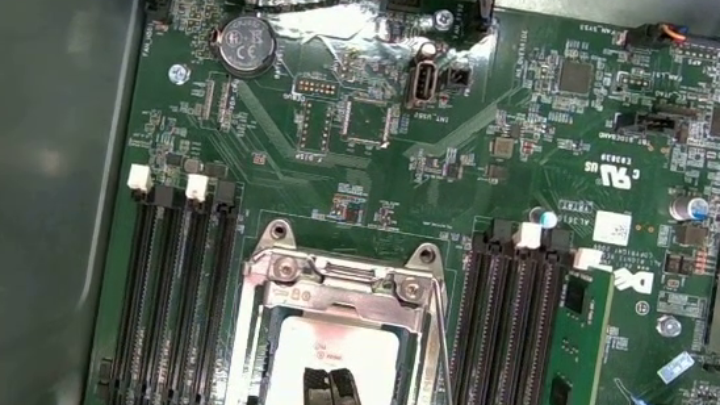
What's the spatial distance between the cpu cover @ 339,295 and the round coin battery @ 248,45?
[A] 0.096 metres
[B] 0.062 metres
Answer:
[A]
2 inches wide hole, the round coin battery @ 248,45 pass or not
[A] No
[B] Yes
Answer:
[B]
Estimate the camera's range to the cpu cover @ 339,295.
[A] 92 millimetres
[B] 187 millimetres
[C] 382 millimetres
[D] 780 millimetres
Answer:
[B]
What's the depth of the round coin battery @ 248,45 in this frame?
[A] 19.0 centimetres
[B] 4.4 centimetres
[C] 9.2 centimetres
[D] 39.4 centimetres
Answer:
[A]
